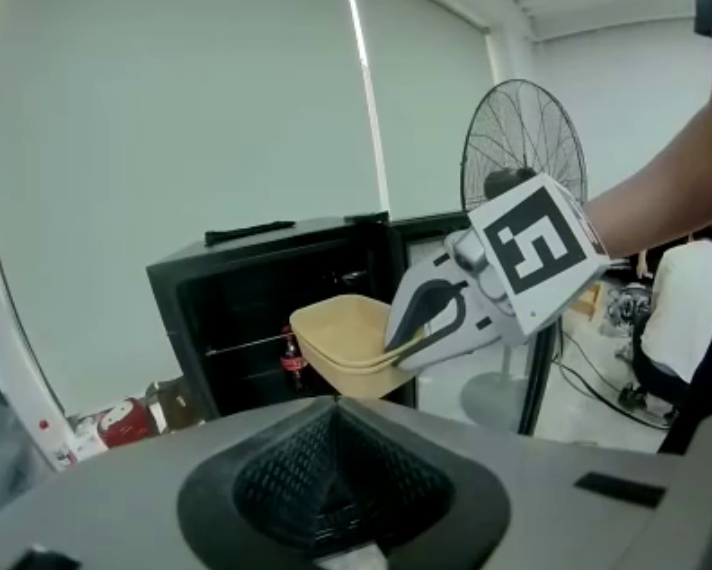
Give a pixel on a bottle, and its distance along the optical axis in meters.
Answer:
[286, 360], 0.612 meters

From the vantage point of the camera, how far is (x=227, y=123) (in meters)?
0.96

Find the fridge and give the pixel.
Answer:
(249, 304)

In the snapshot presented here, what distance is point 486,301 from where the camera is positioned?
210mm

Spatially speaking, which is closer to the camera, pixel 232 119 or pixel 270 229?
pixel 270 229

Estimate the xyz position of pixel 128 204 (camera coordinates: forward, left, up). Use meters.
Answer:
(0.790, 0.852, 0.293)

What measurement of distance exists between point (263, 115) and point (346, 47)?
70.0 cm

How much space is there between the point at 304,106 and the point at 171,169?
70.1 centimetres

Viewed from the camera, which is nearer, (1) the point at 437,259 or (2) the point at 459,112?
(1) the point at 437,259

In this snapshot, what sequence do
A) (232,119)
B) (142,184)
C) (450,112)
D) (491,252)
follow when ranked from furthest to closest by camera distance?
(450,112) > (232,119) > (142,184) > (491,252)

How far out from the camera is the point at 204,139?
0.92 metres

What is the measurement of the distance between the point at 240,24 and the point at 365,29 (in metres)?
0.79

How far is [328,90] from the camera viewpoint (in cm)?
120.0

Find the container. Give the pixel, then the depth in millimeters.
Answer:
(342, 337), 359 millimeters

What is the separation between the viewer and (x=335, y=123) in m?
1.26

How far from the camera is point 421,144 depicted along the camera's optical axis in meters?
1.65

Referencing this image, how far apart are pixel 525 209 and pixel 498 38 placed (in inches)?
135.06

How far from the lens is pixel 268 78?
3.318 ft

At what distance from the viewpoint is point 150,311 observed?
904 mm

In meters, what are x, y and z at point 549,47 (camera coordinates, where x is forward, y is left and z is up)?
(2.381, -2.602, 2.971)
